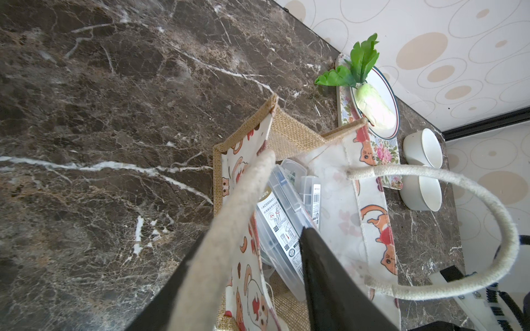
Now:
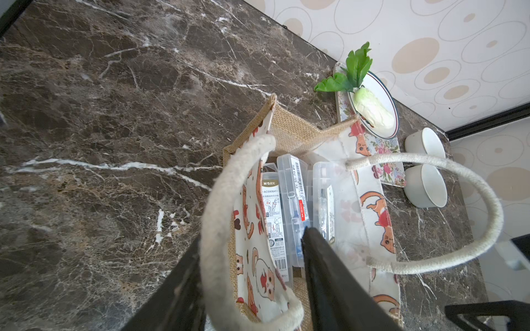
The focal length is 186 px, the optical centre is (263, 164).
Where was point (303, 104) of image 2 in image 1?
[302, 98]
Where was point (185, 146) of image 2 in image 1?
[169, 143]
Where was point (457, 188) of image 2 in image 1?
[449, 189]
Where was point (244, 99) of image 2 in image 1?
[238, 91]
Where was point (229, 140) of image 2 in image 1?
[220, 137]
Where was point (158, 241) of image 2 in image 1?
[137, 252]
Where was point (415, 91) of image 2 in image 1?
[417, 89]
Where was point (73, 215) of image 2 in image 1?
[31, 225]
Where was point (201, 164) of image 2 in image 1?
[187, 164]
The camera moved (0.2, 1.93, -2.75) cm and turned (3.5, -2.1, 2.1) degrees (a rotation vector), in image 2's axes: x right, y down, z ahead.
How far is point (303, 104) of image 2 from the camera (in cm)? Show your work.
In image 1: (302, 98)
Lens distortion: small
Without the rotation = (302, 98) rotated by (-3.5, 2.1, -2.1) degrees = (306, 109)
Parallax in y = 109 − 104 = 5 px, too small to triangulate
Estimated depth ≈ 41.5 cm
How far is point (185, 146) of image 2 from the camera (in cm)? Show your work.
In image 1: (169, 143)
Lens distortion: small
Without the rotation = (169, 143) rotated by (-3.5, 2.1, -2.1) degrees = (177, 158)
Parallax in y = 158 − 146 = 12 px
Pixels from centre = 158 − 164 = -6 px
Depth = (focal length × move down − pixels from centre × move ahead) ÷ parallax = (186 × 1.93 − (-6) × (-2.75)) ÷ 12 = (358.98 − 16.5) ÷ 12 = 342.48 ÷ 12 = 28.5 cm
